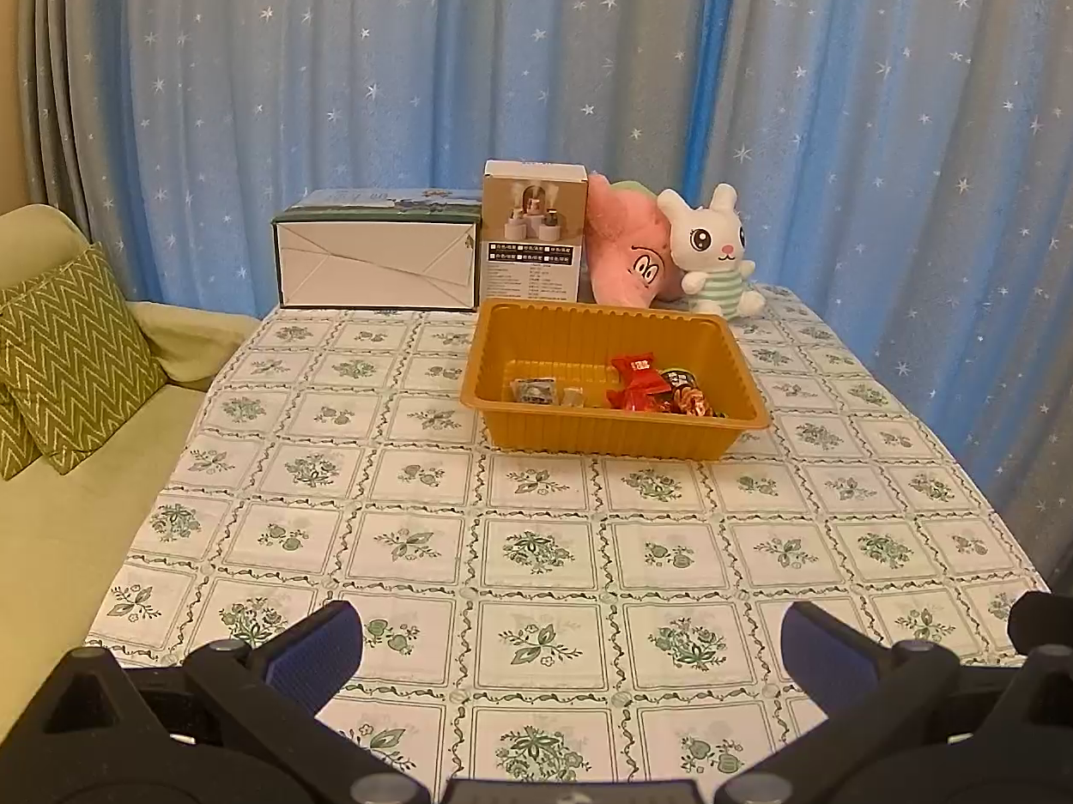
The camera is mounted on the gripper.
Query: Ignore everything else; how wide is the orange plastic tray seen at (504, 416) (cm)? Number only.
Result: 27.5
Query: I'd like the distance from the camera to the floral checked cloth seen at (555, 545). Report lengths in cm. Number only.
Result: 49.9
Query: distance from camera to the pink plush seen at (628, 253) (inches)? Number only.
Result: 32.8
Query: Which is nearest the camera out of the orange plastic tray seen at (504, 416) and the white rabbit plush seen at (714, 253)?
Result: orange plastic tray
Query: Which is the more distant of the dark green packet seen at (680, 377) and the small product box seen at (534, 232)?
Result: small product box
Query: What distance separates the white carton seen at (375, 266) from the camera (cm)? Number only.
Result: 78.6
